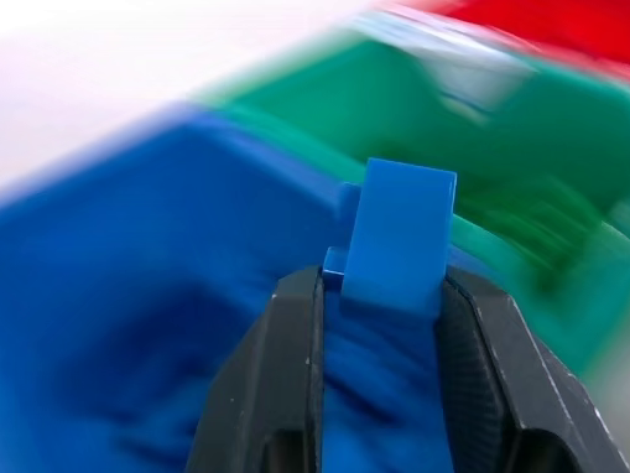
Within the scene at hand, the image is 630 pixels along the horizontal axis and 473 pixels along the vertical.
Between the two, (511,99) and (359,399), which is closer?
(359,399)

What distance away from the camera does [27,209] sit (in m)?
0.179

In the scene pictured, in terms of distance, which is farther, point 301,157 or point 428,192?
point 301,157

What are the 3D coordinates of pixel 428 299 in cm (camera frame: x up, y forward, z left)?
(-1.1, 8.3, -2.0)

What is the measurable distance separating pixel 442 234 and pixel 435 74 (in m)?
0.167

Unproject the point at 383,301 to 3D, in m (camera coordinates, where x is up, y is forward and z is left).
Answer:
(-0.011, 0.085, -0.012)

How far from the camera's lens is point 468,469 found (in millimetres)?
65

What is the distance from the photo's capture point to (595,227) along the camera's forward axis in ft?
0.627

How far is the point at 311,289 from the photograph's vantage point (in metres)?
0.082

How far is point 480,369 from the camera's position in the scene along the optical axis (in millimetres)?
62

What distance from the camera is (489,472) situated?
0.059 meters

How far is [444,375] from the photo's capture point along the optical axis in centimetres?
7.9

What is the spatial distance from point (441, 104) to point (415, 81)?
0.017 metres

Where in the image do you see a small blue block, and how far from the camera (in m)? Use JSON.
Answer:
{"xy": [399, 237], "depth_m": 0.090}

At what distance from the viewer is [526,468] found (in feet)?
0.184

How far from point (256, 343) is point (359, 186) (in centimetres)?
4.2

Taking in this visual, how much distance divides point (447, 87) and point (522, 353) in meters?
0.195

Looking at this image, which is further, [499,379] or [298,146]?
[298,146]
